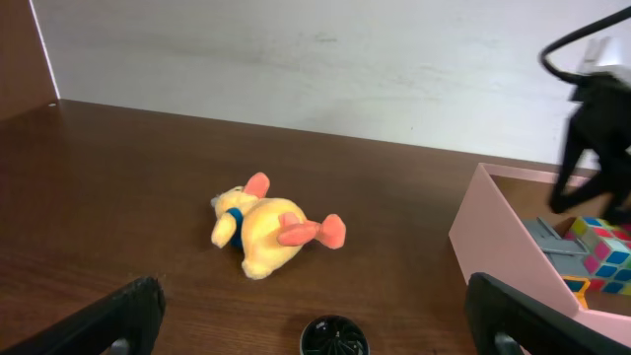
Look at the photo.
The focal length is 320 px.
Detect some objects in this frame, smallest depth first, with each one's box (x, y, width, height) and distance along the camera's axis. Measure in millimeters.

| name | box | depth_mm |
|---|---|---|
| yellow plush toy | [211, 173, 135, 106] | 296 |
| pink box | [450, 164, 181, 182] | 305 |
| colorful puzzle cube | [584, 254, 34, 24] | 326 |
| colorful puzzle cube | [601, 281, 24, 13] | 330 |
| gray plastic object | [523, 218, 67, 59] | 332 |

